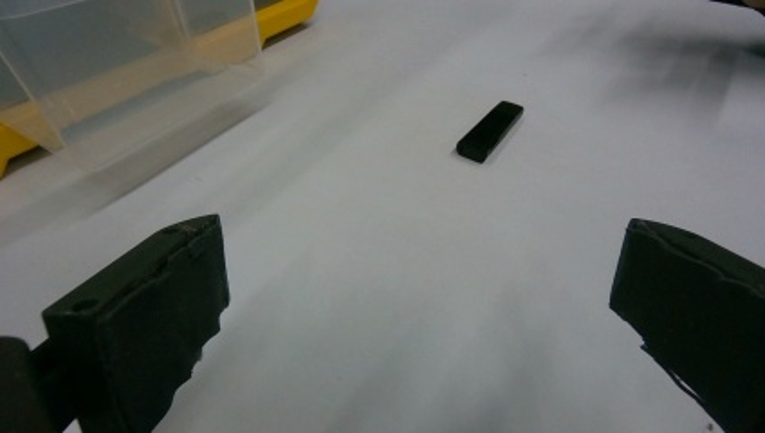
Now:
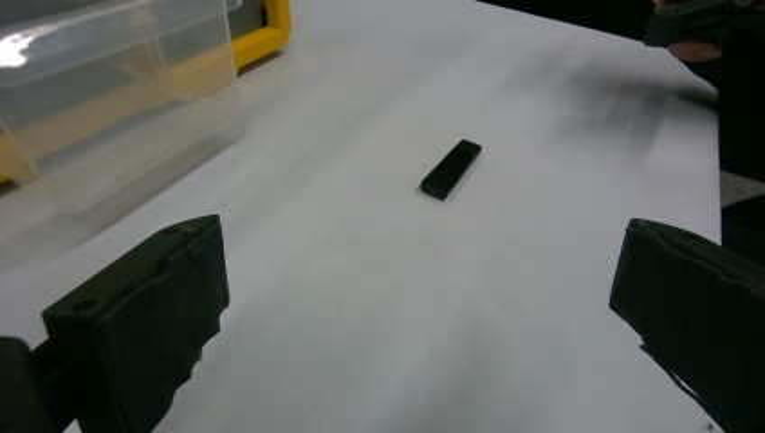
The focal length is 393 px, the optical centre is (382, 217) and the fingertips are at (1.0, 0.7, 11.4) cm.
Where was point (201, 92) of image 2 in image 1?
[224, 61]
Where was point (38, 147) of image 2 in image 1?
[62, 113]
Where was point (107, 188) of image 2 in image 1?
[127, 151]
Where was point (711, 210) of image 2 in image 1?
out of view
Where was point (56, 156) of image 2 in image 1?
[79, 121]
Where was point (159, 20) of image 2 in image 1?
out of view
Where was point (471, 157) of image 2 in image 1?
[512, 118]
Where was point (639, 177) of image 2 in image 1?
[707, 139]
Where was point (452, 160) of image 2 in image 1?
[491, 122]
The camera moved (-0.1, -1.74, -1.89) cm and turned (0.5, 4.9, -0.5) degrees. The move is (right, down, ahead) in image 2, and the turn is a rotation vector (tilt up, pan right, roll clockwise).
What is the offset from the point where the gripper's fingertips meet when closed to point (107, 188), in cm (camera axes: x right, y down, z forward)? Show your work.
Match in image 1: (127, 151)
Lens distortion: small
Corrected for the turn = (127, 151) rotated by (-0.5, -4.9, 0.5) degrees = (77, 148)
Parallax in y = 148 - 188 = -40 px
Pixels from centre = 148 - 217 = -69 px
Depth = (focal length · move down - pixels from centre · move ahead) / parallax = (393 · (-1.74) - (-69) · (-1.89)) / (-40) = (-683.82 - 130.41) / (-40) = -814.23 / (-40) = 20.4 cm
Right of the camera = (x - centre x) · depth / focal length = (107 - 382) · 20.4 / 393 = -14.3 cm
Down from the camera = (y - centre y) · depth / focal length = (188 - 217) · 20.4 / 393 = -1.5 cm
Offset = (right, down, depth) - fingertips = (-14.3, -1.5, 20.4) - (1.0, 0.7, 11.4) = (-15.3, -2.2, 9.0) cm
Between the fingers? no
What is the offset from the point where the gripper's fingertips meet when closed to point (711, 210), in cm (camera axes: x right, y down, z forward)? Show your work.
Match in image 1: out of view, so can't triangulate
Estimated depth ≈ 25.9 cm
Right of the camera ≈ 22.0 cm
Down from the camera ≈ -0.5 cm
Offset = (right, down, depth) - fingertips = (22.0, -0.5, 25.9) - (1.0, 0.7, 11.4) = (21.0, -1.2, 14.5) cm
Between the fingers? no
